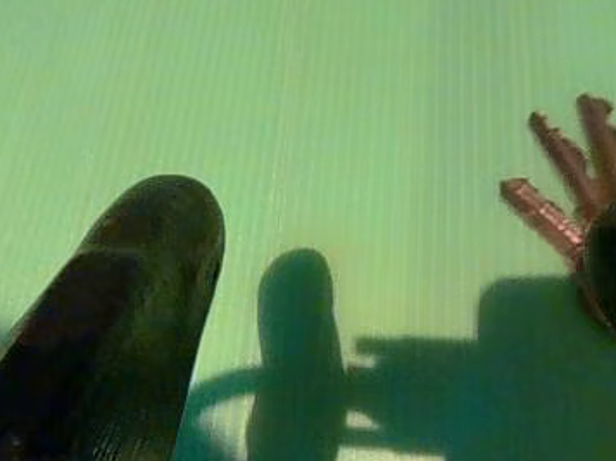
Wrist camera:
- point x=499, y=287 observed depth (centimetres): 14.9
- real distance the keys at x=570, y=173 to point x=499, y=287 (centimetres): 3.3
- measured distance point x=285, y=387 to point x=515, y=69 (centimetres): 9.6
